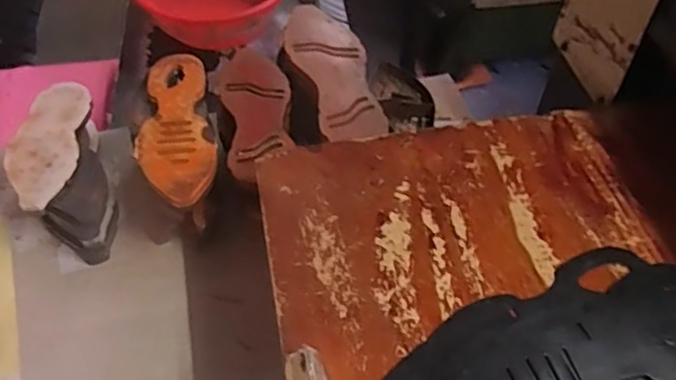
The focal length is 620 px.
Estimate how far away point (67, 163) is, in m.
0.82
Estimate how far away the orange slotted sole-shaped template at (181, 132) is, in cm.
83.0
